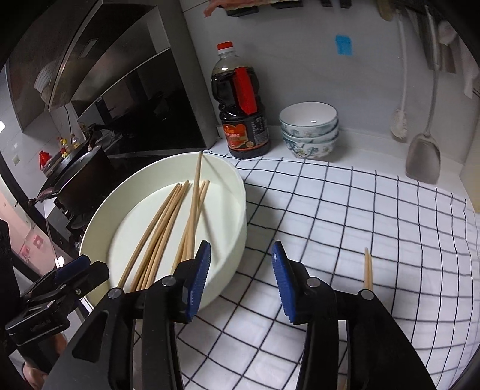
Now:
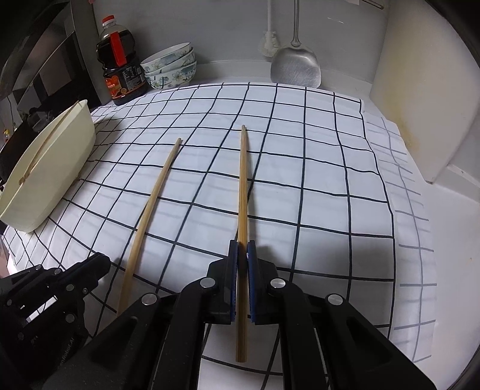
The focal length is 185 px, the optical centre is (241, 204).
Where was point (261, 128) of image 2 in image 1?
[416, 238]
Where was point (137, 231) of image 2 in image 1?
hidden
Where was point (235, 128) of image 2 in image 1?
[401, 237]
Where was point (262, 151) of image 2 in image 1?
[423, 267]
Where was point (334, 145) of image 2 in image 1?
[453, 253]
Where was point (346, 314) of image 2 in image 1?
on the gripper
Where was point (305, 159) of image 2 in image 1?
[443, 271]
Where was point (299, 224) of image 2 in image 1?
[437, 321]
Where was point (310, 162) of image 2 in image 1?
[445, 274]
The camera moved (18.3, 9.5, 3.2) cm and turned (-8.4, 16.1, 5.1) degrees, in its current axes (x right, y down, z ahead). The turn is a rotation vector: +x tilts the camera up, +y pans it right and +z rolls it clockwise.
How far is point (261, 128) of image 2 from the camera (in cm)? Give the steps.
Same point in image 1: (416, 238)
Lens distortion: too large to triangulate
Depth by eye: about 21.8 cm
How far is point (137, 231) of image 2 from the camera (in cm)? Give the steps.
Same point in image 1: hidden, so can't triangulate
Depth by eye: about 14.7 cm
